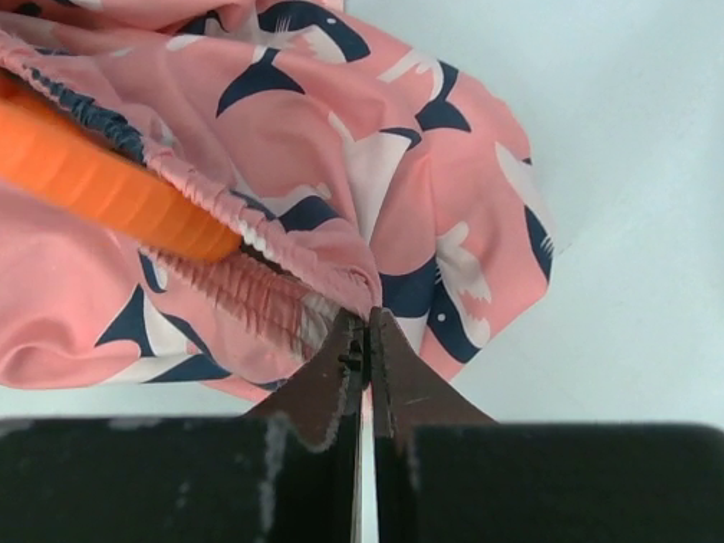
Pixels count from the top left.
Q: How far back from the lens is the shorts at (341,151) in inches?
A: The camera's distance to the shorts at (341,151) comes out to 9.2 in.
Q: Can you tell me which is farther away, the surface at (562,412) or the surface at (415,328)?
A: Of the surface at (562,412) and the surface at (415,328), the camera is farther from the surface at (562,412).
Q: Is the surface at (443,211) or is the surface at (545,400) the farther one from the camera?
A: Of the pair the surface at (443,211) and the surface at (545,400), the one farther out is the surface at (545,400).
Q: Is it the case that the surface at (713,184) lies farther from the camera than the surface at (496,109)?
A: yep
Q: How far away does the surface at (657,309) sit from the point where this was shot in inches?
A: Relative to the camera, the surface at (657,309) sits at a depth of 12.0 in.
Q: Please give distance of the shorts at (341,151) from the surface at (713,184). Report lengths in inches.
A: The Euclidean distance from the shorts at (341,151) to the surface at (713,184) measures 8.7 in.
